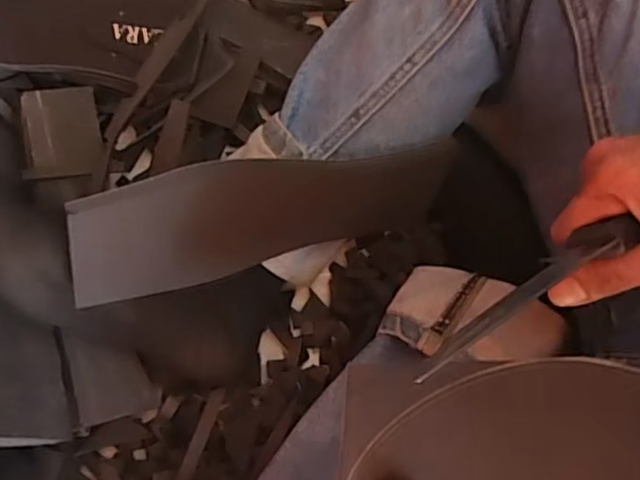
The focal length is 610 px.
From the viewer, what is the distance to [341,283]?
0.47m

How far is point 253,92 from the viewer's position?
1.683ft

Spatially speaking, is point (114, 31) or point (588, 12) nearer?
point (588, 12)

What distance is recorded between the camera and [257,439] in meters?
0.42

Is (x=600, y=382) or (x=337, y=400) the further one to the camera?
(x=337, y=400)

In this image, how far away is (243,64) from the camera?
1.656 feet

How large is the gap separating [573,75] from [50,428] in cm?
39.8

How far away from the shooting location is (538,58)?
414 mm

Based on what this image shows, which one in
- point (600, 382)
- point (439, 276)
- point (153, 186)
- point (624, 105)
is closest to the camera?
point (600, 382)

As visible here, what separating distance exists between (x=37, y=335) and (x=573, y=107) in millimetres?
388

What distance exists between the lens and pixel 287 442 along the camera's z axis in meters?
0.40

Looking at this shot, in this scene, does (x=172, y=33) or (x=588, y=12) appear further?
(x=172, y=33)

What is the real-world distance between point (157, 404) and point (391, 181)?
9.09 inches

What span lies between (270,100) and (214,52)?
6.1 centimetres

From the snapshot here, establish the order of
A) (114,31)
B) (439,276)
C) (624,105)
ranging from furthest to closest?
(114,31), (439,276), (624,105)

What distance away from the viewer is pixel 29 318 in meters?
0.41

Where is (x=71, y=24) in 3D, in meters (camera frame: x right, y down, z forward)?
(-0.202, -0.175, 0.492)

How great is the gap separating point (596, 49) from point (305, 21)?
0.27 metres

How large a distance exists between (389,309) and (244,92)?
0.22 m

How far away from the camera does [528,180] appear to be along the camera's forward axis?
1.456ft

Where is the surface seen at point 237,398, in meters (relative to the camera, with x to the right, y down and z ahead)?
(-0.062, 0.119, 0.455)

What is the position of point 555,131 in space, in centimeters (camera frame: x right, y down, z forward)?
(15.6, -7.2, 41.8)

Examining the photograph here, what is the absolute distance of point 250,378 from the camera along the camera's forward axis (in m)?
0.44
